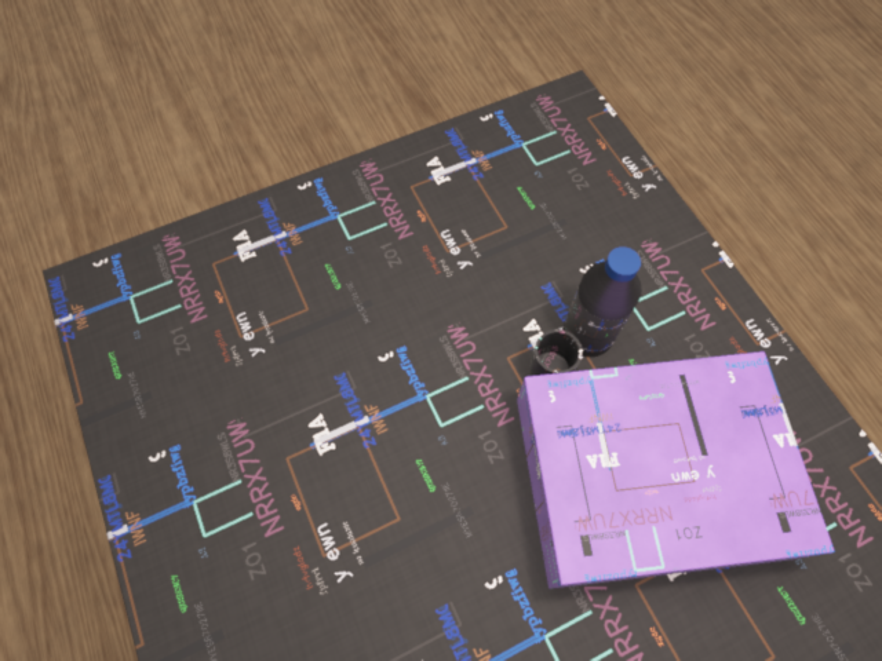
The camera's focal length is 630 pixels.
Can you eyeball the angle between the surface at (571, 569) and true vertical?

About 90°

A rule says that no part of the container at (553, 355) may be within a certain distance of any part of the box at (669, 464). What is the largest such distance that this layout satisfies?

About 0.005 m

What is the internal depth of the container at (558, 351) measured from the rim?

About 0.053 m

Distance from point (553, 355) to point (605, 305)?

About 0.119 m

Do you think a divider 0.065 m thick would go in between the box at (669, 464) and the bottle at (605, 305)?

No

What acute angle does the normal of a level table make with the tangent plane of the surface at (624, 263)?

About 90°

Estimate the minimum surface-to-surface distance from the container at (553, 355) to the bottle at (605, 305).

About 0.012 m

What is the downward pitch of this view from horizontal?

About 65°

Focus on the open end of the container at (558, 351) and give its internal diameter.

About 0.043 m

